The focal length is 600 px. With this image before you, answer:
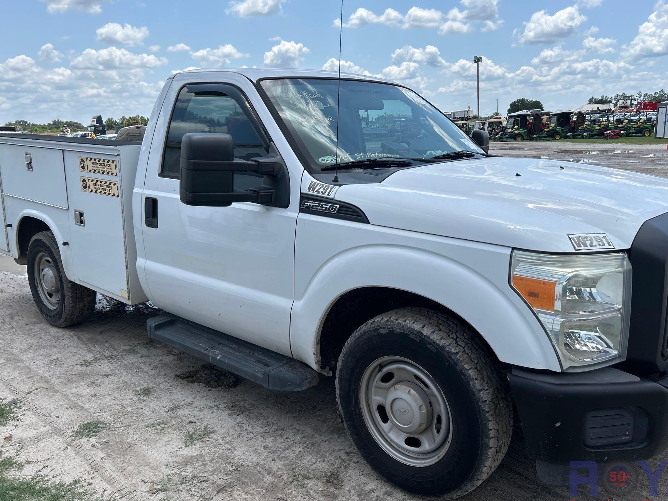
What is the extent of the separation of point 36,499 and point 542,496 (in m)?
2.48

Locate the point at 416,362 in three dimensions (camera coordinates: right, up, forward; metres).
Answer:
(0.37, -0.50, 2.66)

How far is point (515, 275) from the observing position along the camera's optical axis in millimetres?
2323

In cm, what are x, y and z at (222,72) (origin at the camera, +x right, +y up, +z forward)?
(-69, 111, 373)

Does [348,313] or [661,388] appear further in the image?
[348,313]

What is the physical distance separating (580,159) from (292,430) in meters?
21.8

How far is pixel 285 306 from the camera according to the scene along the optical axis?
3292 mm

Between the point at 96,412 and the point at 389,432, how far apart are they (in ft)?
6.67

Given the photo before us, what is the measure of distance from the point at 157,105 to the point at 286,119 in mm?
1252

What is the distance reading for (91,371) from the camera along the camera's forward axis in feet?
15.0

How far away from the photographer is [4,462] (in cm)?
333

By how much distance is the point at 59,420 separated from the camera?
3803 millimetres

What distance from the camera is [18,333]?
17.9 ft

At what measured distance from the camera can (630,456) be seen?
7.85 ft

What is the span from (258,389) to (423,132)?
2.09 metres

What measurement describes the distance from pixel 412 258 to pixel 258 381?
4.15ft

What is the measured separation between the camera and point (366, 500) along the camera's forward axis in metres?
2.92

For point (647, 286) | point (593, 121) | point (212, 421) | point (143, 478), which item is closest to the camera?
point (647, 286)

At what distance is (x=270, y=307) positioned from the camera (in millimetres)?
3370

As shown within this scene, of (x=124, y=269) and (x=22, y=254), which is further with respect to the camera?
(x=22, y=254)

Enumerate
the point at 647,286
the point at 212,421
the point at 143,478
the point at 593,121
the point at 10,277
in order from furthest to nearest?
the point at 593,121, the point at 10,277, the point at 212,421, the point at 143,478, the point at 647,286

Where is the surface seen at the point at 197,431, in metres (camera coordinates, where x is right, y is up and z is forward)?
(-0.82, -1.08, 3.63)
